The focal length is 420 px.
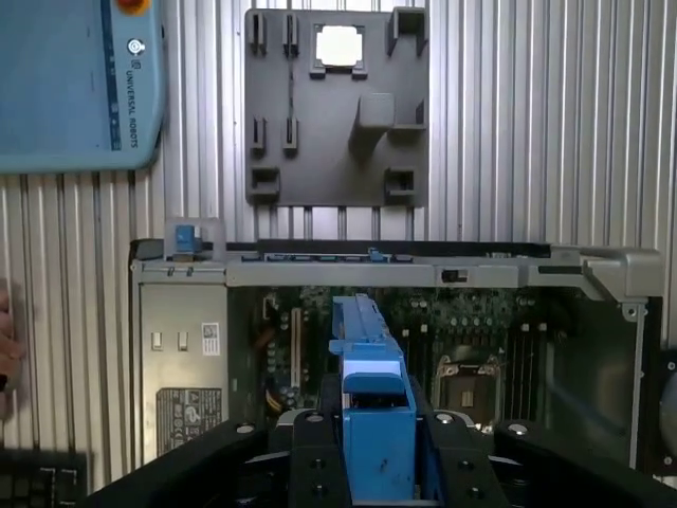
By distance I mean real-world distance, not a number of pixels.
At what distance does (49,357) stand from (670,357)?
746 mm

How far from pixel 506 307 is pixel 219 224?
1.086ft

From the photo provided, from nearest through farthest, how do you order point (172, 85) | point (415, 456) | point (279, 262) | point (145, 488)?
point (145, 488) → point (415, 456) → point (279, 262) → point (172, 85)

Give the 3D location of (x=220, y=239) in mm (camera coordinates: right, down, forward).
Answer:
(-96, -16, 341)

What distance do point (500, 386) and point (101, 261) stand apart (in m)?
0.49

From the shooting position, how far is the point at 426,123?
437mm

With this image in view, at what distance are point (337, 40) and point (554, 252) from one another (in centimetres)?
32.0

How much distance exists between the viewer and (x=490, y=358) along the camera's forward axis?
479mm

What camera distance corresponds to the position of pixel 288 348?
46.9 cm

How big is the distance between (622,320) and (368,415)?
324 mm

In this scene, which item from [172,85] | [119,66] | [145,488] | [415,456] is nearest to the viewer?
[145,488]

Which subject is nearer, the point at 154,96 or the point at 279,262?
the point at 279,262

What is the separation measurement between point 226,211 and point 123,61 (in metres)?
0.18

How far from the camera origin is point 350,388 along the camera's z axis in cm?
11.8

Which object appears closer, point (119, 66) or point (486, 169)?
point (119, 66)

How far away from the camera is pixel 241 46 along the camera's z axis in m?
0.46

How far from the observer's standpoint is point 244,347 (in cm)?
37.3

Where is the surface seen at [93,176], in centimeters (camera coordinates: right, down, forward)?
(-27.9, -9.4, 47.2)

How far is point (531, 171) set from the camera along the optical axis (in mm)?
484

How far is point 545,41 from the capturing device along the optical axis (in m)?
0.48

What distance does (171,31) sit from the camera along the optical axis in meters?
0.46

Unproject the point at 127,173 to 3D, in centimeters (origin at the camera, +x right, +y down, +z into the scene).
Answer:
(-23.9, -9.8, 47.1)

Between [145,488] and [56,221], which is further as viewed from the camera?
[56,221]
